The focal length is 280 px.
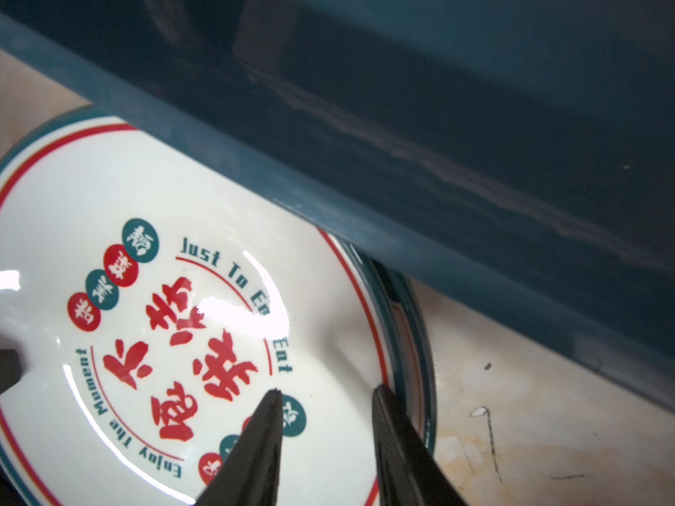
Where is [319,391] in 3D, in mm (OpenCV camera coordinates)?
(-7, 49, 110)

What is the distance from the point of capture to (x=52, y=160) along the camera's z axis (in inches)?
4.09

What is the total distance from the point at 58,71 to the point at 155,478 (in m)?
0.166

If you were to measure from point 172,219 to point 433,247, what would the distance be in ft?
0.331

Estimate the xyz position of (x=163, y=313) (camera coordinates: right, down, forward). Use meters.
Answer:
(-0.076, 0.025, 0.122)

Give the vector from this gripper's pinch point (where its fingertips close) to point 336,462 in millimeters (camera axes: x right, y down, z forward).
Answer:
(4, 29, 16)

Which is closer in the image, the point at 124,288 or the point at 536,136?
the point at 536,136

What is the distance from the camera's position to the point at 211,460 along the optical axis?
0.133 meters

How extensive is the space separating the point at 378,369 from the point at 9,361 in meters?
0.176

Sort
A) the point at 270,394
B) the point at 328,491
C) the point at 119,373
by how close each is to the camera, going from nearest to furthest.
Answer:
the point at 270,394
the point at 328,491
the point at 119,373

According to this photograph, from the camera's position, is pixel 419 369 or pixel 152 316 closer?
pixel 419 369

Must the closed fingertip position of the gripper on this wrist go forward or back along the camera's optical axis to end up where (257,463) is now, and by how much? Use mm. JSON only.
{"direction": "back", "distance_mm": 30}

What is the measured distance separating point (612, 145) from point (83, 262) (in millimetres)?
214

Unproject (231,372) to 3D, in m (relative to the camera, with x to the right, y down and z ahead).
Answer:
(-0.045, 0.047, 0.120)

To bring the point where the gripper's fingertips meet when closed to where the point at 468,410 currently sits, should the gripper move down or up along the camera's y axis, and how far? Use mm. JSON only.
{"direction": "down", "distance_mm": 20}

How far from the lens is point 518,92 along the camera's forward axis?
0.102m

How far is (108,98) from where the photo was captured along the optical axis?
0.194 ft

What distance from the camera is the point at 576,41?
0.097 m

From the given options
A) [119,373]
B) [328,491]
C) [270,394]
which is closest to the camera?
[270,394]

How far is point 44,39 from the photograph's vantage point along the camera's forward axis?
0.059 m

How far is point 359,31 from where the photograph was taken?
107mm

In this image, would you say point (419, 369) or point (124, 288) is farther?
point (124, 288)

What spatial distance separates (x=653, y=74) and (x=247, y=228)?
5.68 inches

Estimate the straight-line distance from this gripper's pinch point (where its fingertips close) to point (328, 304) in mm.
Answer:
30

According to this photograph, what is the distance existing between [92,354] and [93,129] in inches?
4.01

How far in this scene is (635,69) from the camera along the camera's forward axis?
9.6cm

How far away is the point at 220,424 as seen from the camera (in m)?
0.127
